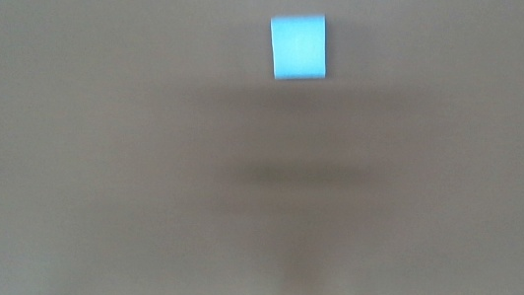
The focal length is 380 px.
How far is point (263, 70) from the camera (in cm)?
48.1
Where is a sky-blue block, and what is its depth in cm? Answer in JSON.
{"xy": [298, 36], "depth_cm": 45.4}
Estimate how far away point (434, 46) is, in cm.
45.8
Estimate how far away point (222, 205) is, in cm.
56.9
